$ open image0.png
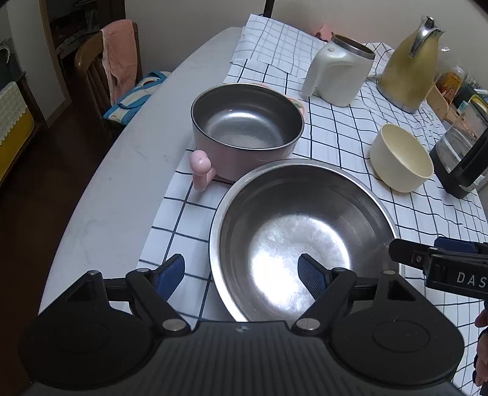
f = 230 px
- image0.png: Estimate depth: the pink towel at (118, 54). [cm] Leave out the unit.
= 63.5
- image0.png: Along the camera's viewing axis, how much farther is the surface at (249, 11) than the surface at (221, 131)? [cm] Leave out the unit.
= 35.9
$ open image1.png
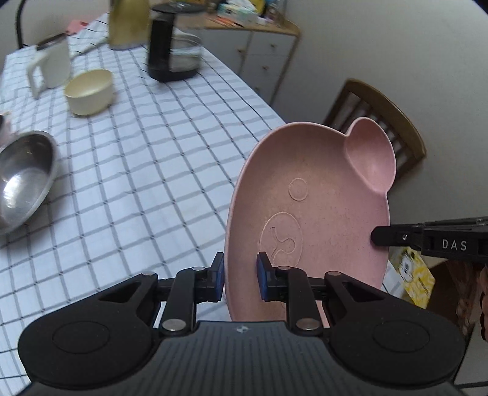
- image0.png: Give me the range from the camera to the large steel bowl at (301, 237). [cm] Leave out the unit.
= 23.7
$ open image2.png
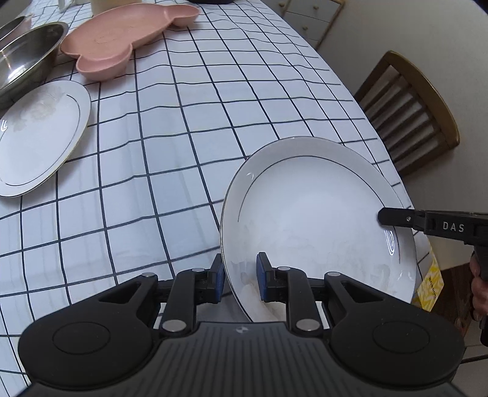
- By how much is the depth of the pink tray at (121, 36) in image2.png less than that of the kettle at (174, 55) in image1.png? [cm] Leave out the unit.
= 15.1
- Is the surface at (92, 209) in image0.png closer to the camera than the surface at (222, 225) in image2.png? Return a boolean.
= False
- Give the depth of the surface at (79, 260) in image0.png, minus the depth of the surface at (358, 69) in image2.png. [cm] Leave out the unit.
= -63.8
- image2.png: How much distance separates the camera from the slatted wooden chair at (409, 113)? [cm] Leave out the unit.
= 67.8
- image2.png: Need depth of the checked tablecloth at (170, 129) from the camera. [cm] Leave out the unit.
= 20.8
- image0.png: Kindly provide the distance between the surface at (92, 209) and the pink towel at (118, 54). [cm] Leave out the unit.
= 76.1
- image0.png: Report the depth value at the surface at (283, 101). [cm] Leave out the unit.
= 25.4
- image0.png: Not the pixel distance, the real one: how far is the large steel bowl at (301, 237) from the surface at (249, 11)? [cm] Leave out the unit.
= 84.8
